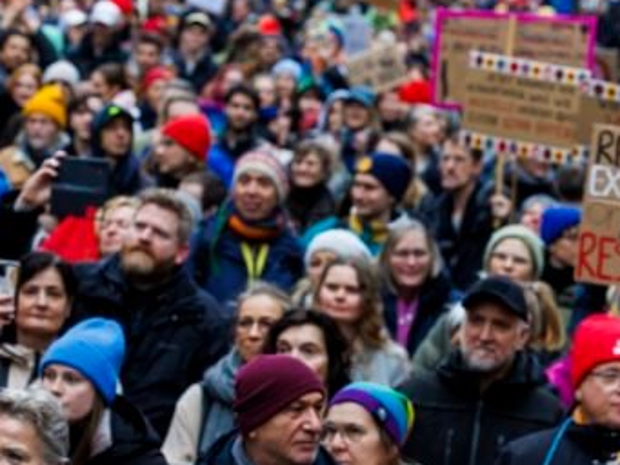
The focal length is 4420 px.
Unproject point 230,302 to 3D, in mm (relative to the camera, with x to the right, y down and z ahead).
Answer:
(-310, 271, 17156)

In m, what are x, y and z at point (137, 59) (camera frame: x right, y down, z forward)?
(-1.31, -1.31, 33.58)

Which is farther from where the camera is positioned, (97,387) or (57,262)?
(57,262)

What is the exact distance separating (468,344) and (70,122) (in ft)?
28.7

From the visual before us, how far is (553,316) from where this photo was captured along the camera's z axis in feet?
52.5

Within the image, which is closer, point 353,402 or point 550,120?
point 353,402

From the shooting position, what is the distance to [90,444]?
11.7 meters

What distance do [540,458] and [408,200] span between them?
29.7ft

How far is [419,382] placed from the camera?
14.4 meters

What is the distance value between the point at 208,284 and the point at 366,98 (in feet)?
31.3

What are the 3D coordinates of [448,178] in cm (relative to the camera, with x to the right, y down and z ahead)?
(70, -27, 2251)

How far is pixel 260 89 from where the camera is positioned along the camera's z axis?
95.8ft

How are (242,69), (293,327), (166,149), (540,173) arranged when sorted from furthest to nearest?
(242,69) → (540,173) → (166,149) → (293,327)

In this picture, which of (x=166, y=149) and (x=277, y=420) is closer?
(x=277, y=420)

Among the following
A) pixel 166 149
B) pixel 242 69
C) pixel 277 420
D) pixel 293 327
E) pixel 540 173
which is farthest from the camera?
pixel 242 69

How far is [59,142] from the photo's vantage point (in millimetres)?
21692

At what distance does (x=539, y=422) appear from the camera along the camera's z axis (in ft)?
46.9

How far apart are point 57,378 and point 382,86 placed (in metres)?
19.6

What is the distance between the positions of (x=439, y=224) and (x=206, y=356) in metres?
7.68

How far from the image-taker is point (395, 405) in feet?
38.0

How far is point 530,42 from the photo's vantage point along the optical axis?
26855 mm

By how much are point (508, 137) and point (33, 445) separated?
13036 millimetres

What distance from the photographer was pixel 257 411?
35.2ft
